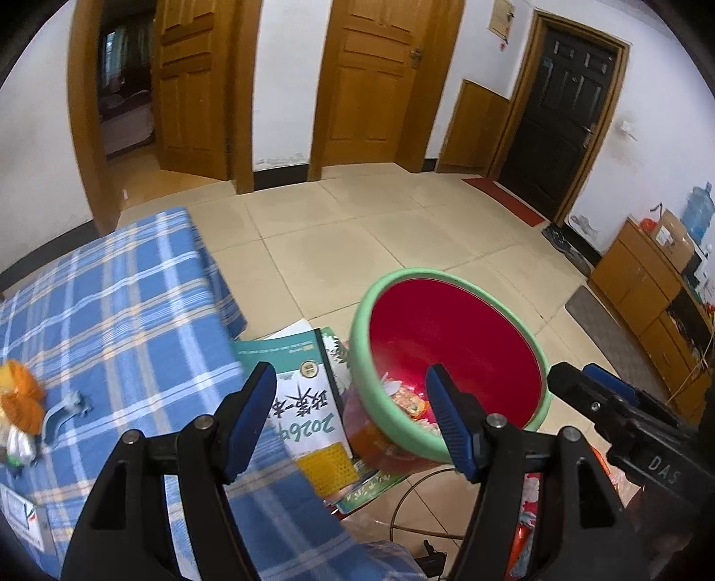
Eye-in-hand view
point (250, 223) range from camera (centimeters): 123.8
farther item, point (179, 104) vs point (386, 444): point (179, 104)
closer to viewer point (385, 144) vs point (533, 311): point (533, 311)
point (530, 306) range from camera (centimeters): 114.9
point (145, 193) depth estimate (centimeters): 136.2
point (385, 144) ↔ point (250, 223) distance (centimeters): 133.3
distance point (530, 306) to point (145, 193) (centimeters): 240.9
Euclidean distance point (179, 104) to point (386, 444) (centimeters): 205.7
